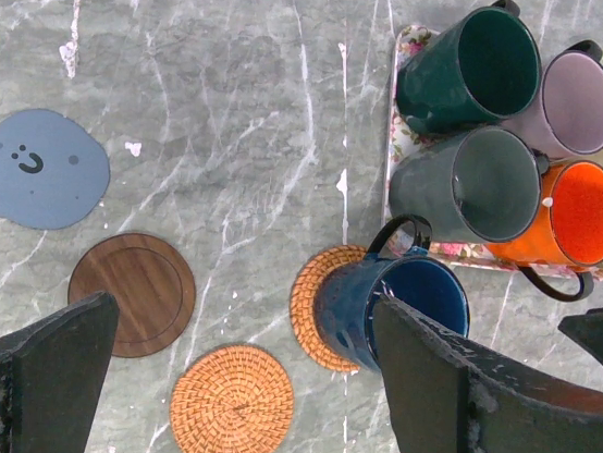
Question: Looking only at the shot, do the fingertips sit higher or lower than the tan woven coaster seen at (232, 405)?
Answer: Higher.

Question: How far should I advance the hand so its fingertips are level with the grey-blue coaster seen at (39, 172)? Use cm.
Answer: 16.4 centimeters.

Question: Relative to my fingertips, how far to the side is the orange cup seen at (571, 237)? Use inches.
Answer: Right 11.0 inches.

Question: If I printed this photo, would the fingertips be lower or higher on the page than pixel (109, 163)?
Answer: Lower.

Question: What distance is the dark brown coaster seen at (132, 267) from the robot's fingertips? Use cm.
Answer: 21.2 centimeters.

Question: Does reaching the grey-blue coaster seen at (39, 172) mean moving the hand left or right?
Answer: Left.

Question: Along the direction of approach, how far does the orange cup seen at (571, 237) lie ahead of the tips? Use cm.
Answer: 18.7 centimeters.

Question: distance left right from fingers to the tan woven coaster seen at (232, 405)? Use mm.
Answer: Left 17 millimeters.

